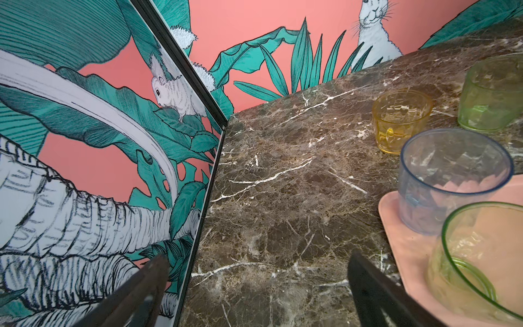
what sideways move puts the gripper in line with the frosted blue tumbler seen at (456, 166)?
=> 247 mm to the right
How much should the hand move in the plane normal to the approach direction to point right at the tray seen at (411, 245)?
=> 233 mm to the right, 143 mm down
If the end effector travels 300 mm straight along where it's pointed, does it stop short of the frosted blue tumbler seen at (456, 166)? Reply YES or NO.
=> NO
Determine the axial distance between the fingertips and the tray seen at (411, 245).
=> 125 mm
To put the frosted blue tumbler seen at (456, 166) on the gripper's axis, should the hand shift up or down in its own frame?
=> down
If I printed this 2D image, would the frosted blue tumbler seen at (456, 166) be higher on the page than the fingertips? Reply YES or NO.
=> YES
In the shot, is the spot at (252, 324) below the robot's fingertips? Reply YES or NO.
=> YES
